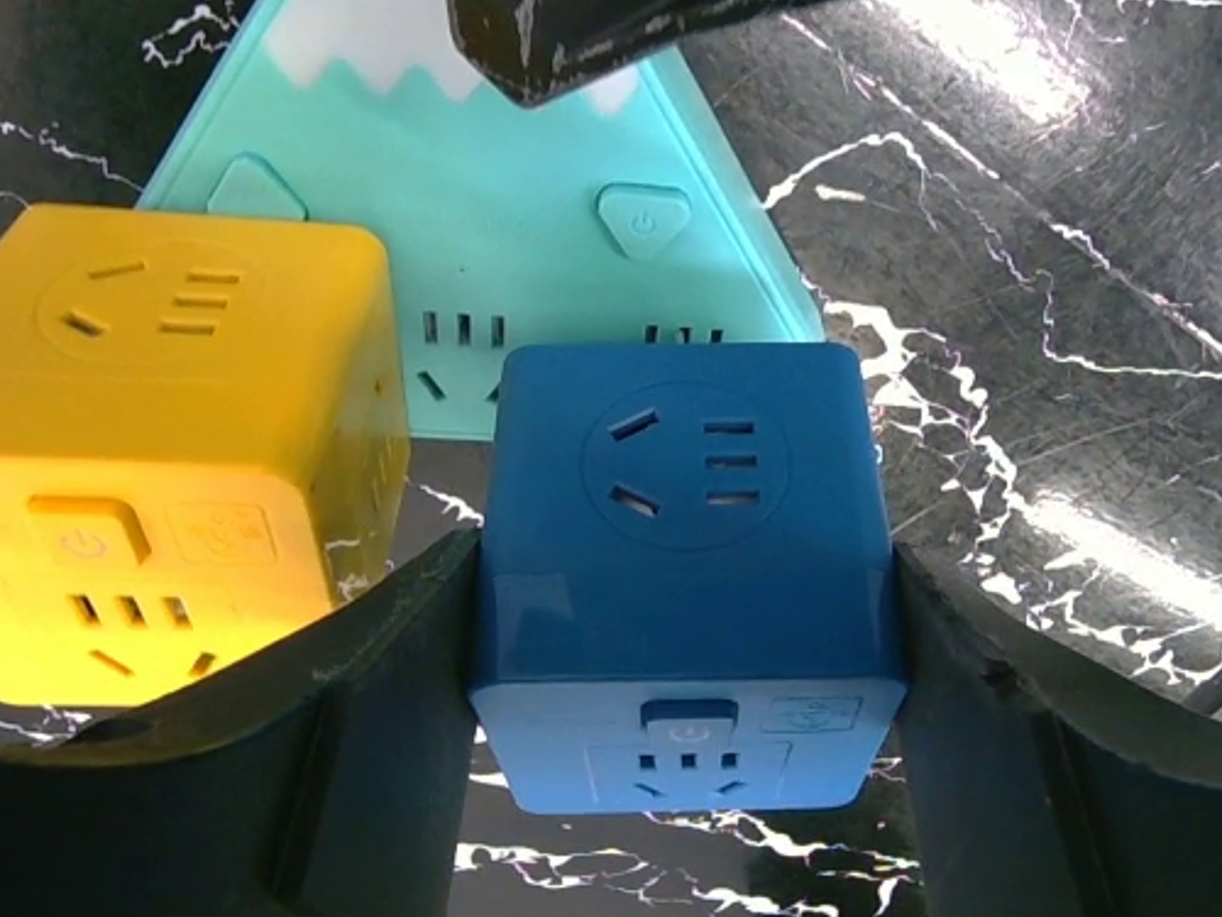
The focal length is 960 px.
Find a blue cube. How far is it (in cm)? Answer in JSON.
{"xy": [692, 651], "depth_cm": 12.2}
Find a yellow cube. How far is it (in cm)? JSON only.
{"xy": [167, 419], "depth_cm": 12.5}
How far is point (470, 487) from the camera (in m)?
0.24
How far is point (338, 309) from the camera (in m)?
0.15
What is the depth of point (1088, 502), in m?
0.26
